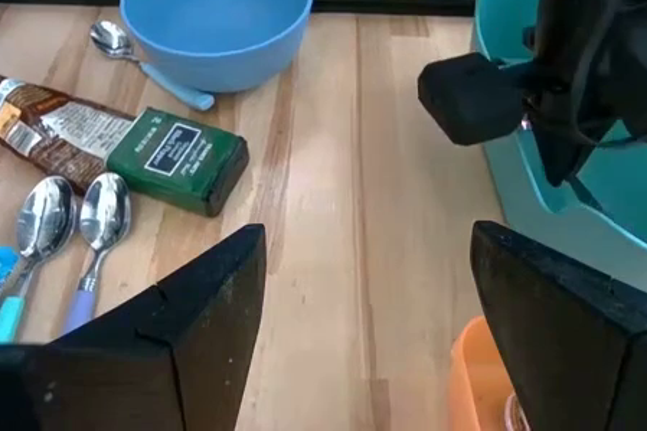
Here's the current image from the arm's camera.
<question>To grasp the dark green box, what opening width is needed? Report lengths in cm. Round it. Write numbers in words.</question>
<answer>Six centimetres.</answer>
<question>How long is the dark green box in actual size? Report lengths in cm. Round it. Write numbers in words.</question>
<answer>Nine centimetres.</answer>
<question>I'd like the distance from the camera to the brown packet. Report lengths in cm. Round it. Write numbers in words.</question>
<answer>Thirty-five centimetres.</answer>
